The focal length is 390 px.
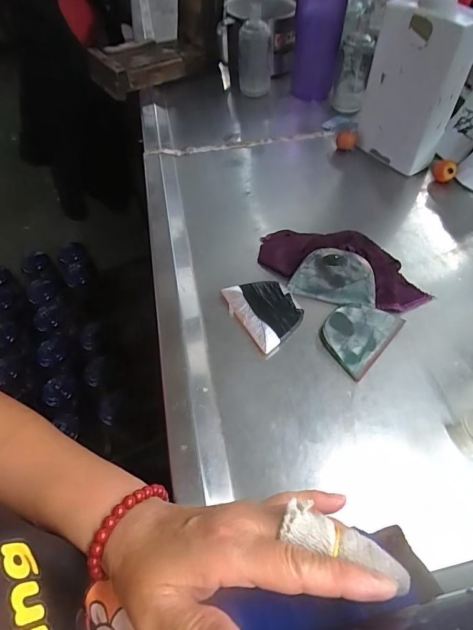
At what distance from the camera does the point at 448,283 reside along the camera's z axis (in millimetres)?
414

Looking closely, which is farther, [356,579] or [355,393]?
[355,393]

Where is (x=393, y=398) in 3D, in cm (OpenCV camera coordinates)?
(13.7, 7.3, 33.7)

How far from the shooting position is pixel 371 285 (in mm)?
388

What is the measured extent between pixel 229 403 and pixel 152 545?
141 mm

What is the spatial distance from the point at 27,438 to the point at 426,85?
54.5 centimetres

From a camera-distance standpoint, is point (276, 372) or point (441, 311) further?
point (441, 311)

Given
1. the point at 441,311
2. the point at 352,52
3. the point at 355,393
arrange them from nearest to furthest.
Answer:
the point at 355,393, the point at 441,311, the point at 352,52

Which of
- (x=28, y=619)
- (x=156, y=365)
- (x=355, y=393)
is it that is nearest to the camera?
(x=28, y=619)

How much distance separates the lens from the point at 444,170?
0.506m

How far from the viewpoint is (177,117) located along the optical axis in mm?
708

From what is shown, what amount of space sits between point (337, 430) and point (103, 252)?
1.246 meters

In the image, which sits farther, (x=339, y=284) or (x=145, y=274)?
(x=145, y=274)

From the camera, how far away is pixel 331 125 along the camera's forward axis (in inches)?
24.16

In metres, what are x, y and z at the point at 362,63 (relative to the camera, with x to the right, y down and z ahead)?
(0.201, -0.400, 0.613)

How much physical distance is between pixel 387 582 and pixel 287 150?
21.80 inches

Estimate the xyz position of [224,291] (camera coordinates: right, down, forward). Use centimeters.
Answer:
(-1.3, -2.4, 40.3)

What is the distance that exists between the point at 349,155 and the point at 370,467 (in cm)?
45.3

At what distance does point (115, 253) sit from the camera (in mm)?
1386

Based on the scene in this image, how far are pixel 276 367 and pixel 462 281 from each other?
0.232 meters

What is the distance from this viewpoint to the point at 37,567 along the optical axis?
0.638ft

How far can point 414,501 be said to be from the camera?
0.291 m

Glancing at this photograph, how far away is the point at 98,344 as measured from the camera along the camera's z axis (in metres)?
0.905
